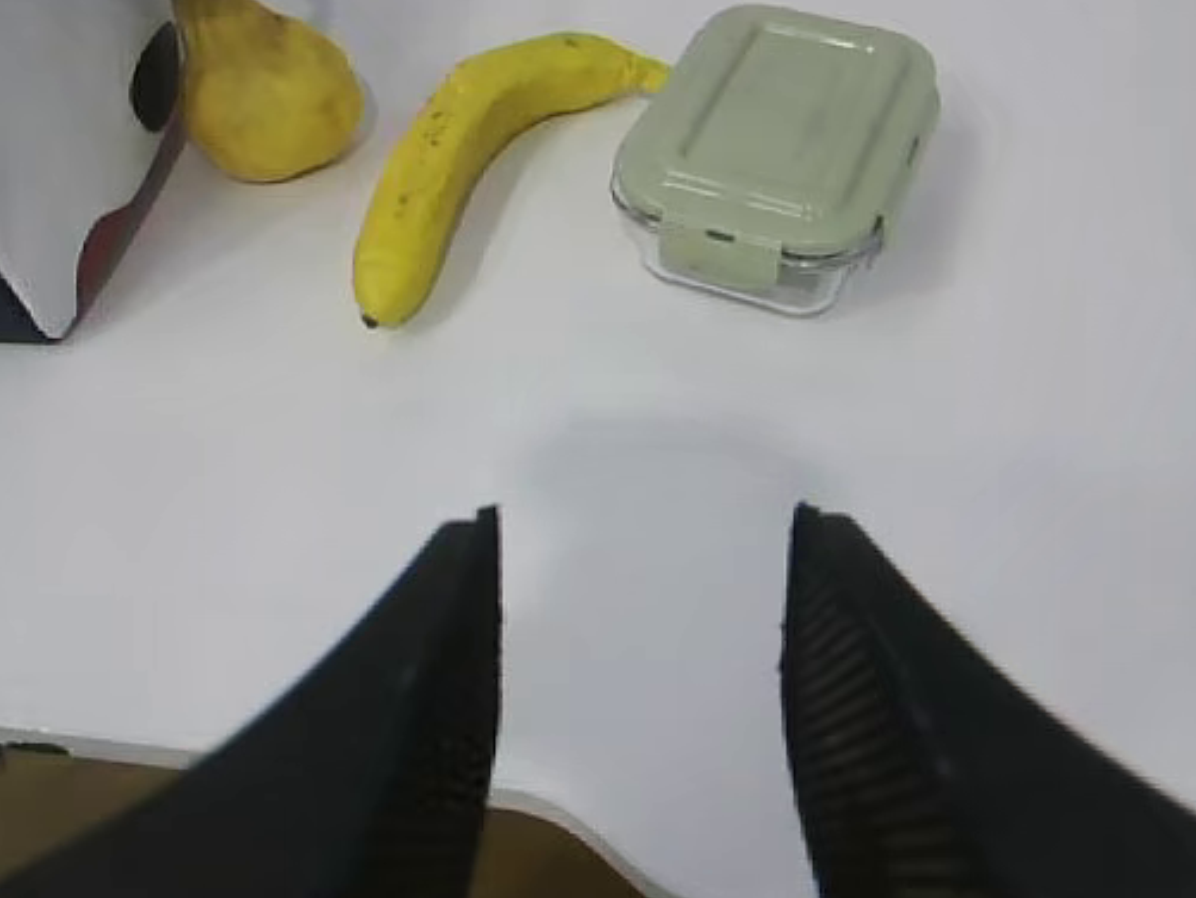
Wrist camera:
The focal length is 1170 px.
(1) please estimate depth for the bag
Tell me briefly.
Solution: I'd estimate 404 millimeters.
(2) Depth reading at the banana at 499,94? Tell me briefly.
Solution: The banana at 499,94 sits about 500 millimeters away.
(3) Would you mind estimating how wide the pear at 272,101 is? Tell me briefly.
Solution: About 66 millimeters, judging by the image.
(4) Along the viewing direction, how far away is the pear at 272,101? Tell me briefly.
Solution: I'd estimate 475 millimeters.
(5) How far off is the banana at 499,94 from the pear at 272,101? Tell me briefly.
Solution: That's roughly 92 millimeters.
